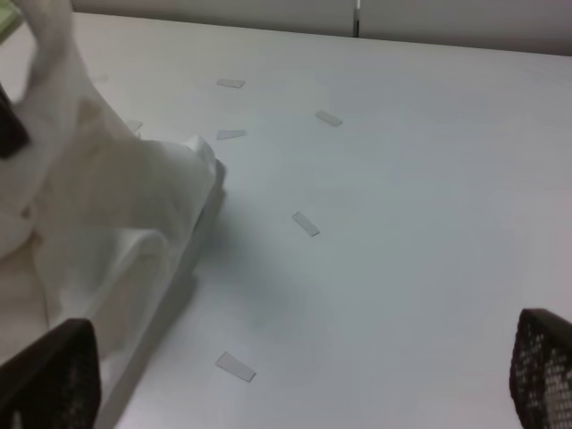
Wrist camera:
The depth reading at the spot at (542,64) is 24.6 in.
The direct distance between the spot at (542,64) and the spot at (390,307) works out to 15.2 in.
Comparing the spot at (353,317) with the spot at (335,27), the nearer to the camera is the spot at (353,317).
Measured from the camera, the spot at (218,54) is 26.5 in away.
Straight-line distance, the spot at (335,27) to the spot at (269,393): 19.2 in.
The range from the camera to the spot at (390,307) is 16.4 in.
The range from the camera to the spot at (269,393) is 14.7 in.
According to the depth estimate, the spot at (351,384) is 14.8 in from the camera.
